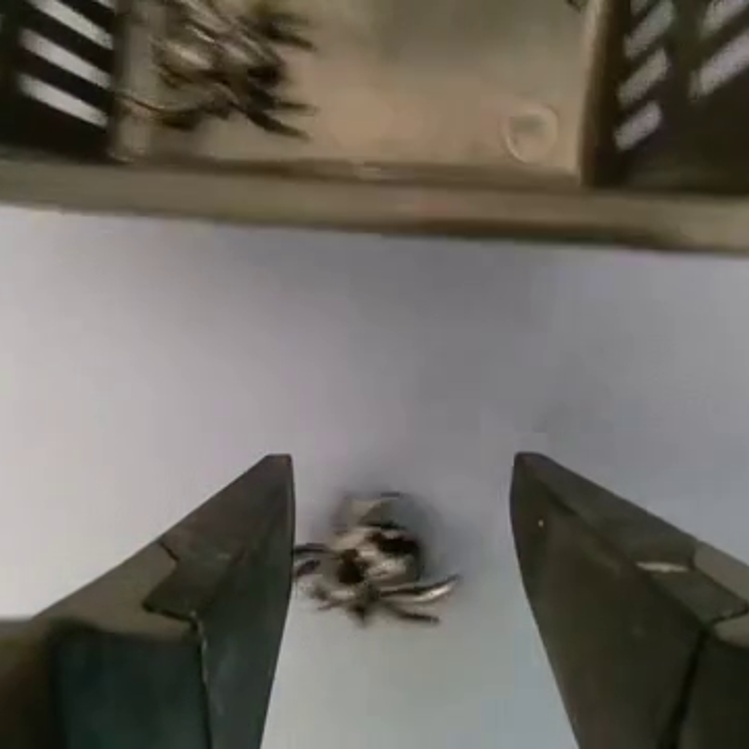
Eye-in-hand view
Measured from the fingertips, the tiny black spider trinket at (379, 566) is 2cm away.
